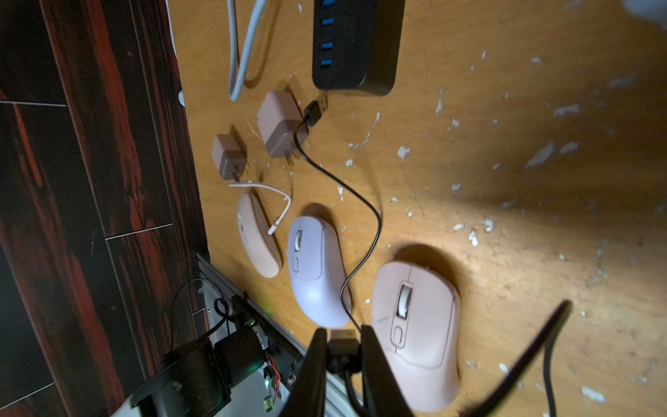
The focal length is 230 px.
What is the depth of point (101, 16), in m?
0.41
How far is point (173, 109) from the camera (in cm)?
50.4
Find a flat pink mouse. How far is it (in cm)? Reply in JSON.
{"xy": [257, 238], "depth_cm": 29.0}
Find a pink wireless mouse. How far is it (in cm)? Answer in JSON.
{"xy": [416, 336], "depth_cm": 14.3}
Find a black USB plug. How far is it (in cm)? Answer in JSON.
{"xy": [341, 346], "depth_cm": 8.7}
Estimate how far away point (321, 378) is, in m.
0.07
